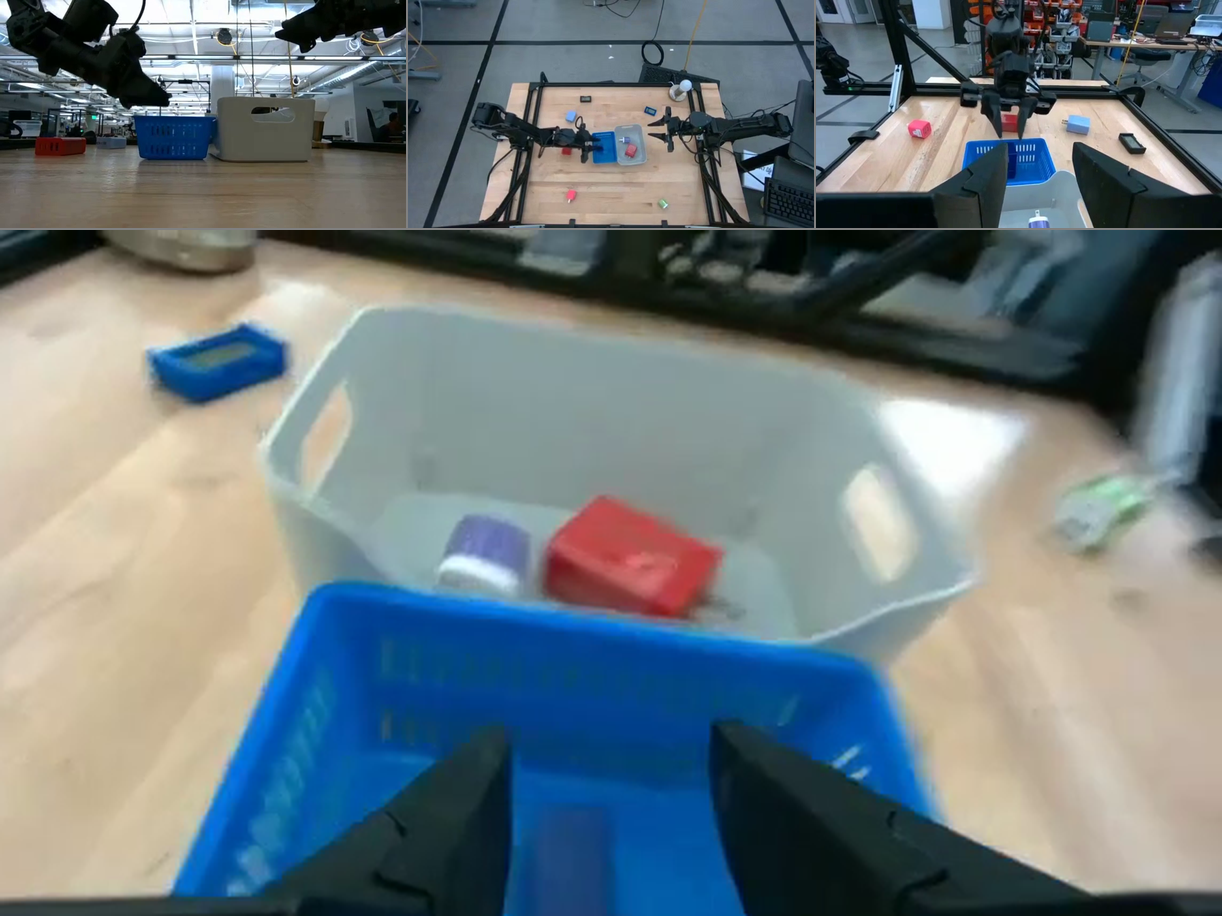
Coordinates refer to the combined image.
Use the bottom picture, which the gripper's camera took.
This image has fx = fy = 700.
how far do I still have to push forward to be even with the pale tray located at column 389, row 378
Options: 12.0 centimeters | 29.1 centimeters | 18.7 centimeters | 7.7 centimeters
18.7 centimeters
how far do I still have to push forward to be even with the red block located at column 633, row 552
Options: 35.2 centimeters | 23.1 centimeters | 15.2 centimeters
15.2 centimeters
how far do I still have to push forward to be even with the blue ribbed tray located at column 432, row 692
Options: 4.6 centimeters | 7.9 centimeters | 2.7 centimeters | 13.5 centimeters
7.9 centimeters
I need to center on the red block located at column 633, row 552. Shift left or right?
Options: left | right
right
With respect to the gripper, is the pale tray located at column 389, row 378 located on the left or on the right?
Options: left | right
left
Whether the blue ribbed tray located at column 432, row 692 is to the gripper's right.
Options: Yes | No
No
